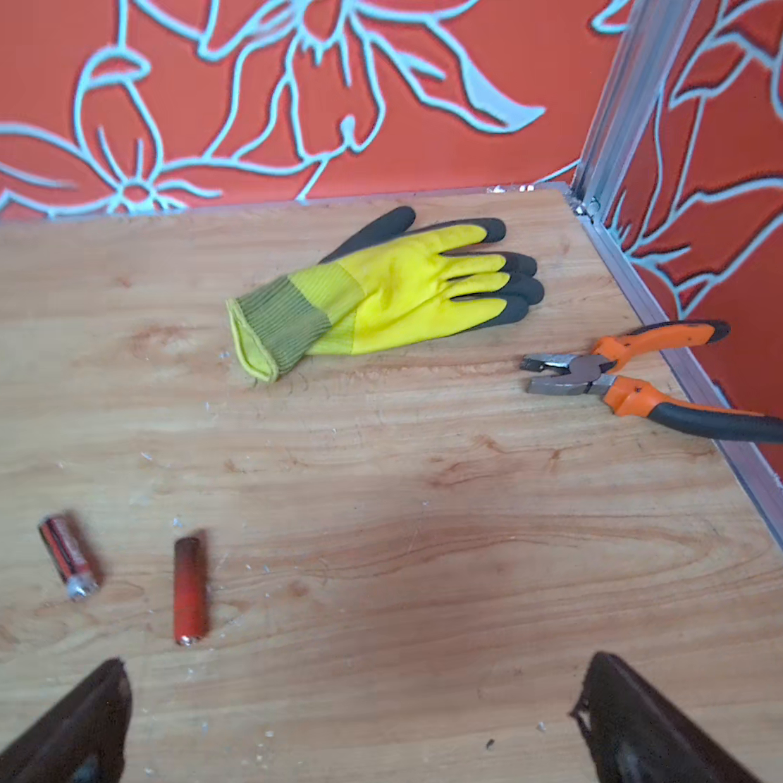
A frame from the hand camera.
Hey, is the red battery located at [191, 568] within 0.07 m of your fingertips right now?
no
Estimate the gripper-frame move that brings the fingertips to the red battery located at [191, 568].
left: 0.091 m, down: 0.091 m and forward: 0.125 m
